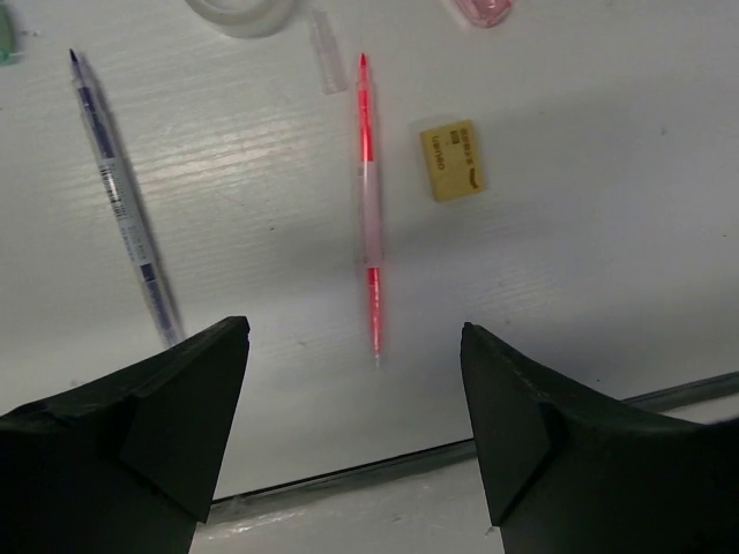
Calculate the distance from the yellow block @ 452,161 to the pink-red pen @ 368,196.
About 4 cm apart.

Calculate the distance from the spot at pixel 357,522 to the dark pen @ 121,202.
About 21 cm apart.

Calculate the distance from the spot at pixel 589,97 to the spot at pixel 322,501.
About 24 cm apart.

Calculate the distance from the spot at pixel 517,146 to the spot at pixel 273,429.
About 19 cm apart.

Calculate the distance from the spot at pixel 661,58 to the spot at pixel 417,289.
About 15 cm apart.

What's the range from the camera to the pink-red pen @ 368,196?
It's about 21 cm away.

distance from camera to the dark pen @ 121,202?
20 cm.

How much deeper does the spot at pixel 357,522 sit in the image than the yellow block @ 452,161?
5 cm.

